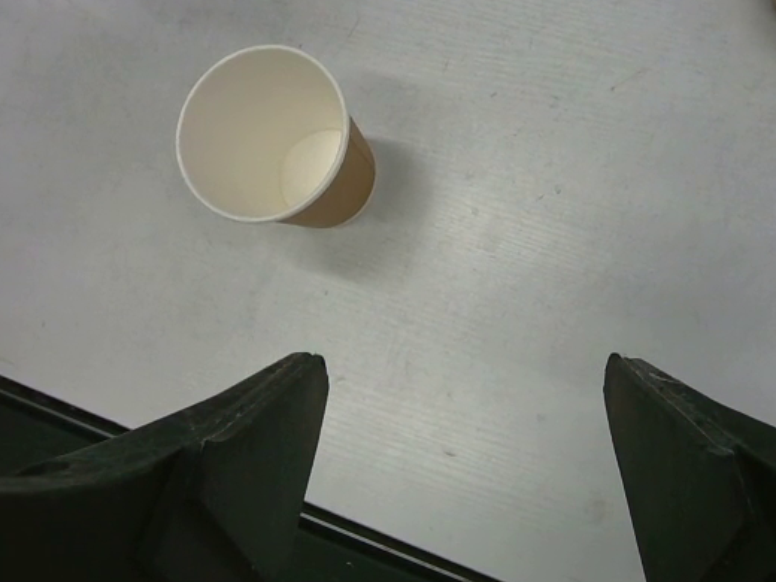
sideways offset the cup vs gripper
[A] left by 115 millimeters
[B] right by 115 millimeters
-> A
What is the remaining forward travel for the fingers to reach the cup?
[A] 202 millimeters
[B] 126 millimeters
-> A
